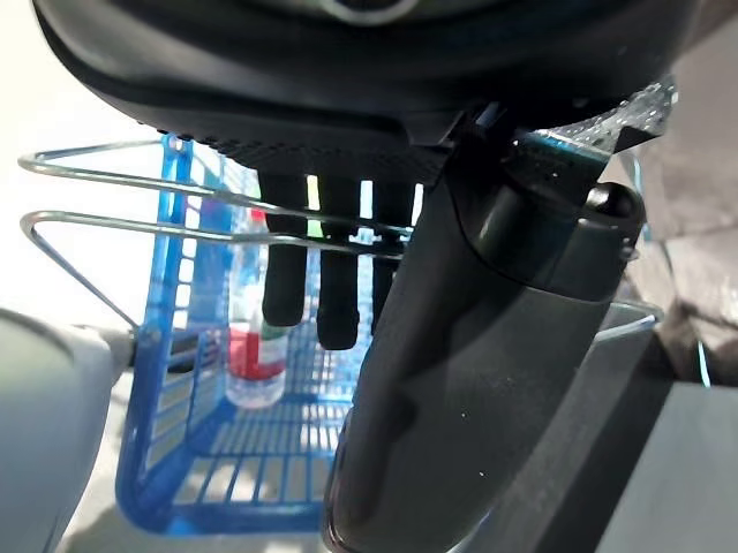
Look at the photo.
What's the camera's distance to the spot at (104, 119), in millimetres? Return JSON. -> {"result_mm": 567}
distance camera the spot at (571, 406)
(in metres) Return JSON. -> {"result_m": 0.760}
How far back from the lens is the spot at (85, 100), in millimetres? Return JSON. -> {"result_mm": 563}
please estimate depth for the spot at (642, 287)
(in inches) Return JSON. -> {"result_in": 35.7}
